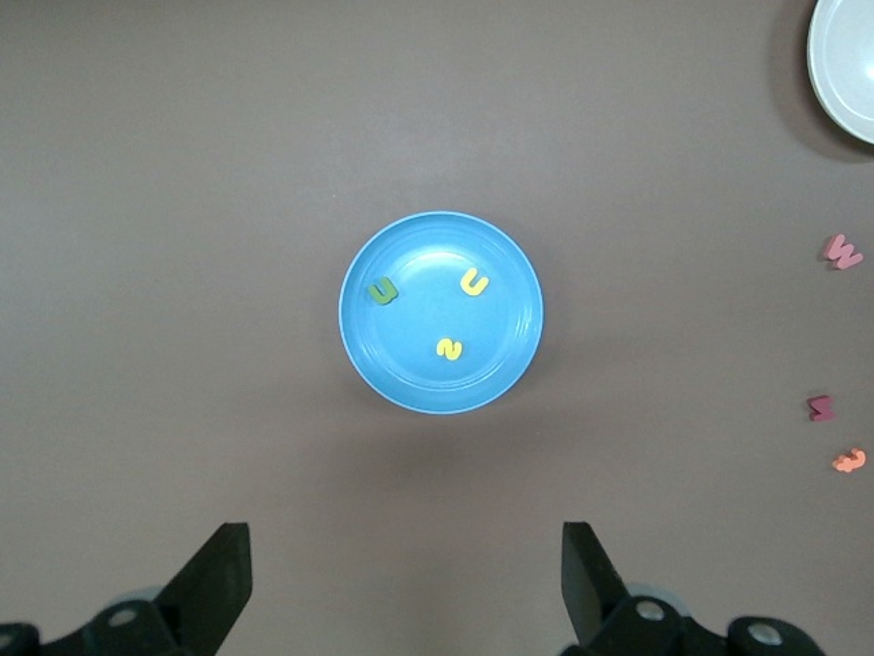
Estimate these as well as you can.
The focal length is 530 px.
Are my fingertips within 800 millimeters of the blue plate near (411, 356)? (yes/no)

Yes.

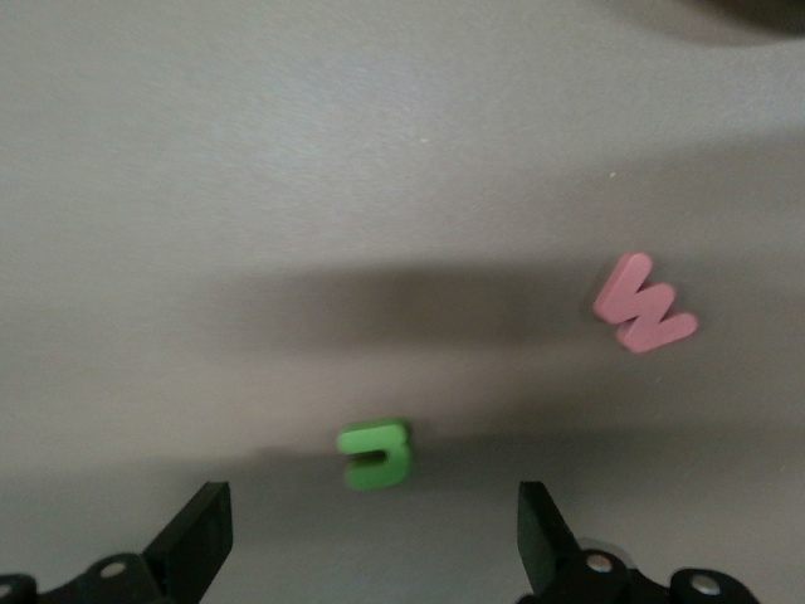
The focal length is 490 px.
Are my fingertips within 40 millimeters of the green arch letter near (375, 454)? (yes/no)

Yes.

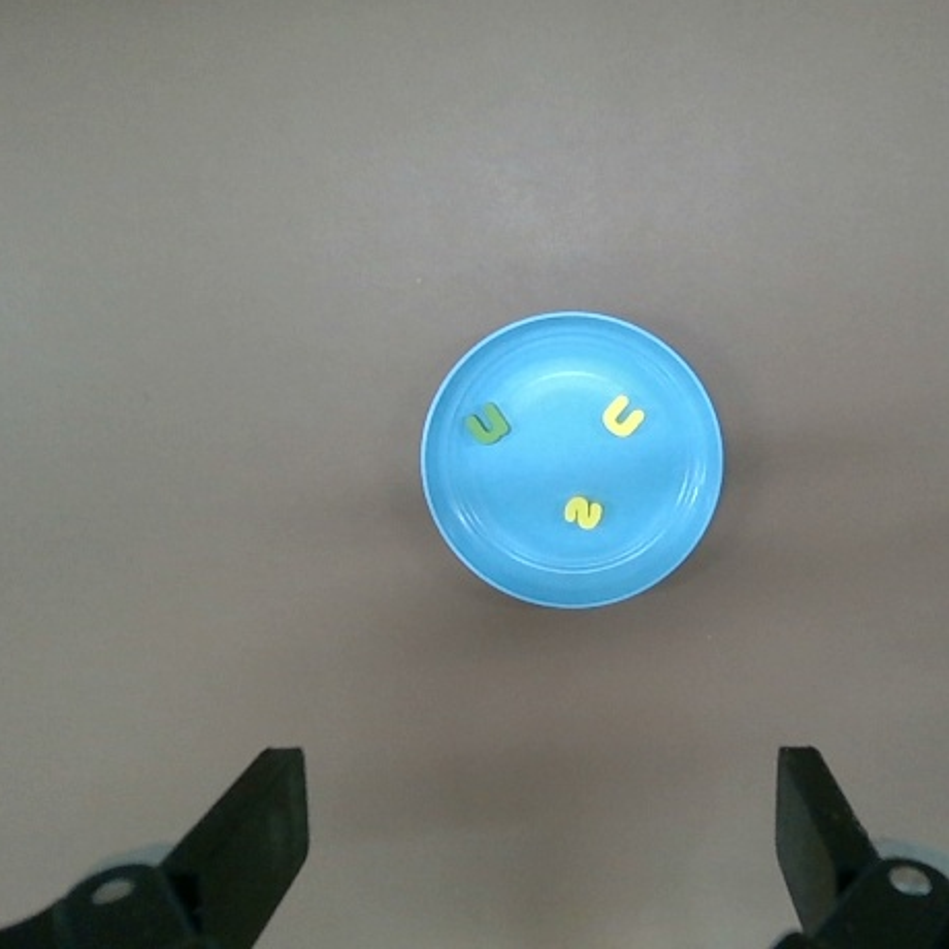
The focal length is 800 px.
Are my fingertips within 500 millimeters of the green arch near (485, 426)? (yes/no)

Yes.

